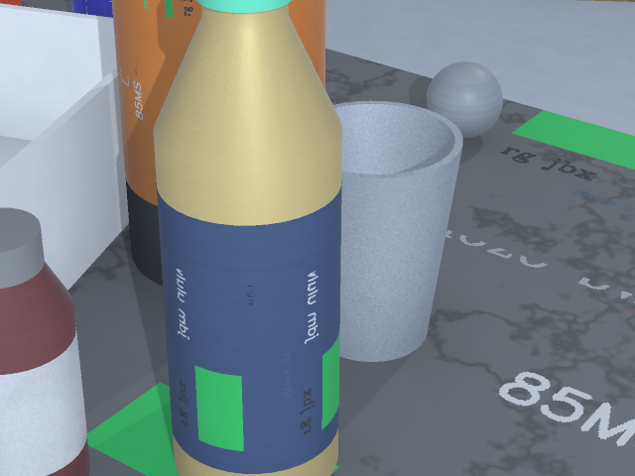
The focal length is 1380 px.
Which is farther out, the ball at <466, 97> or the point at <350, 346>?
Answer: the ball at <466, 97>
What distance is the cup at <392, 223> from the camera at (inches)?
Answer: about 20.1 inches
Is the point at <209, 175> located more distant from the camera compared to the point at <144, 200>? True or false?
Answer: false
For the log: distance between the cup at <392, 223> and the ball at <466, 97> (inches)?
Answer: about 8.2 inches
Determine the distance from the point at <144, 200> to the point at <287, 295>. I need it in inches.
Answer: about 6.5 inches
How far apart are the point at <209, 175> and the point at <350, 346> in real space, point to point (inches)?
Answer: about 6.1 inches
